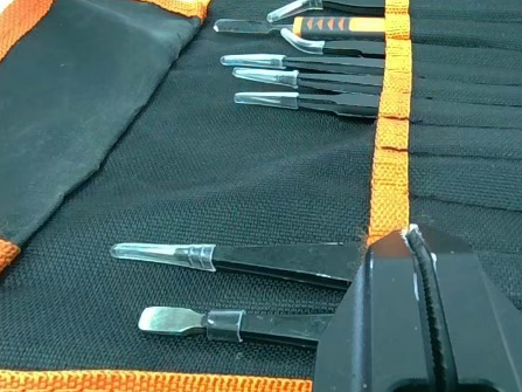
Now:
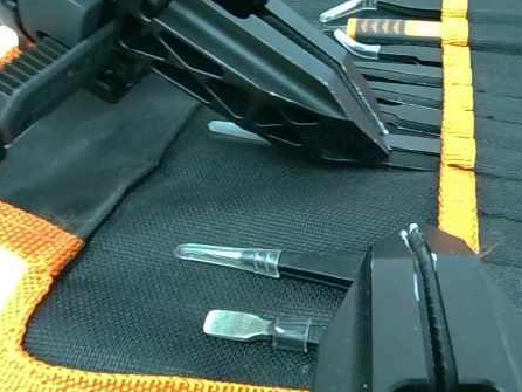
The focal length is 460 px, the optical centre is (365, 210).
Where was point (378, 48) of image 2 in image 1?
[323, 44]
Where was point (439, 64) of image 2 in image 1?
[382, 56]
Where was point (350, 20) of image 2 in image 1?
[297, 19]
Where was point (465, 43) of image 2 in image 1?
[407, 37]
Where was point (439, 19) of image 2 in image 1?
[383, 15]
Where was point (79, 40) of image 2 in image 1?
moved
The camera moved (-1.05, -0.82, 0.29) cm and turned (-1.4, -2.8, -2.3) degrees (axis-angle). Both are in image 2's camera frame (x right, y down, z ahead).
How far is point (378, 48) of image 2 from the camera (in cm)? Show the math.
Match in image 1: (323, 44)
Lens distortion: small
With the camera's turn undone = (323, 44) rotated by (1.4, 2.8, 2.3) degrees = (352, 31)
Disparity in x = 352 - 378 = -26 px
Pixels from centre = 352 - 365 = -13 px
Depth = (focal length * move right - pixels from centre * move ahead) / disparity = (460 * (-1.05) - (-13) * 0.29) / (-26) = (-483 - (-3.77)) / (-26) = -479.23 / (-26) = 18.4 cm
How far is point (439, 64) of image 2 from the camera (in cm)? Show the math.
Match in image 1: (382, 56)
Lens distortion: small
With the camera's turn undone = (382, 56) rotated by (1.4, 2.8, 2.3) degrees = (411, 44)
Disparity in x = 411 - 439 = -28 px
Pixels from centre = 411 - 365 = 46 px
Depth = (focal length * move right - pixels from centre * move ahead) / disparity = (460 * (-1.05) - 46 * 0.29) / (-28) = (-483 - 13.34) / (-28) = -496.34 / (-28) = 17.7 cm
